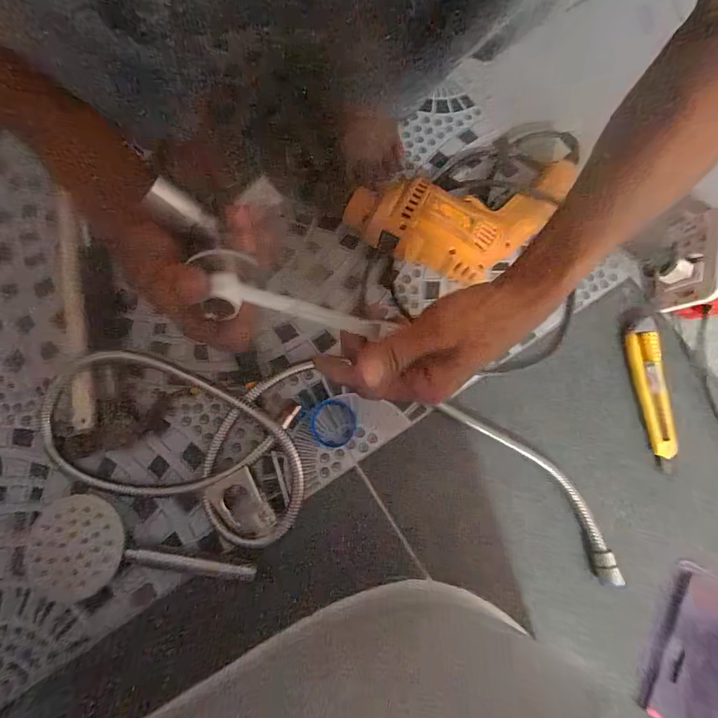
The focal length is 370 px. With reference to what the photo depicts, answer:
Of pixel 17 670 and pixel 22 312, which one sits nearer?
pixel 17 670

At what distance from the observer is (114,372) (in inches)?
15.68

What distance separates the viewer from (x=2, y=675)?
1.114 ft

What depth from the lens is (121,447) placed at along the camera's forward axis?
0.384 m

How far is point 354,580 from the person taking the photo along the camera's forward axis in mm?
376

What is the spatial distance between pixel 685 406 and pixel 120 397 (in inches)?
23.96

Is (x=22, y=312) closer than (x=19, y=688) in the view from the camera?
No

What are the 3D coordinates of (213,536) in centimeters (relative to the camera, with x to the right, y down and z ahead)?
(-14.6, 17.8, 37.0)

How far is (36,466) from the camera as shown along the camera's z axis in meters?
0.383

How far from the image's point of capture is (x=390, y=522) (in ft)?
1.257

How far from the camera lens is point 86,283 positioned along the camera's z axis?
41.6 centimetres

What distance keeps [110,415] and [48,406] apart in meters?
0.063

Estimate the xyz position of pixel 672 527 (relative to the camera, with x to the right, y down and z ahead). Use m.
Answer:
(0.323, 0.173, 0.380)

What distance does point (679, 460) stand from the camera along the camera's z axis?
0.389 metres

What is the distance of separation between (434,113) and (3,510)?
679 millimetres

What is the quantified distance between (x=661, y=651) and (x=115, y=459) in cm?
57.1

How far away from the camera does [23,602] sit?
354 millimetres

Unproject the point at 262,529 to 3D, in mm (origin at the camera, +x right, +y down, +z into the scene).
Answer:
(-93, 164, 356)

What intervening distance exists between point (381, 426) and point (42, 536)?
344mm

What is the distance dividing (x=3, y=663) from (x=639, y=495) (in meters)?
0.643
